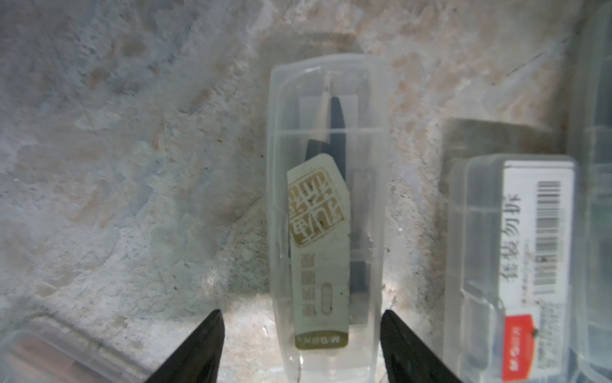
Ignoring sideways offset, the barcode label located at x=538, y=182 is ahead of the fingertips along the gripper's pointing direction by 0.9cm.
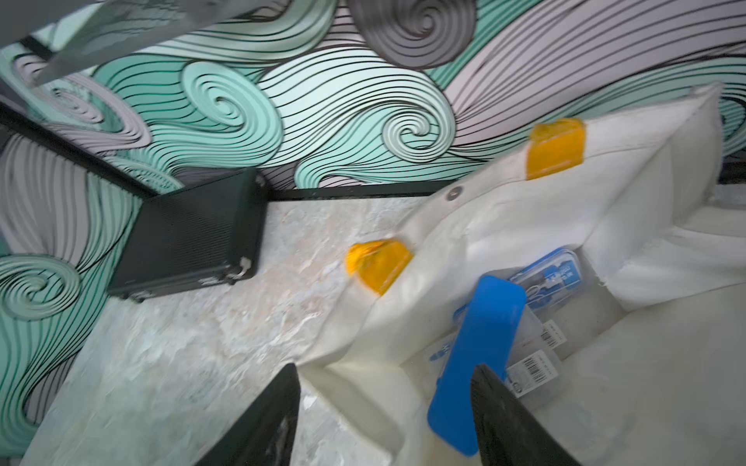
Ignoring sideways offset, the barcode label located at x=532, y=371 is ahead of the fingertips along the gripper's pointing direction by 10.9cm.
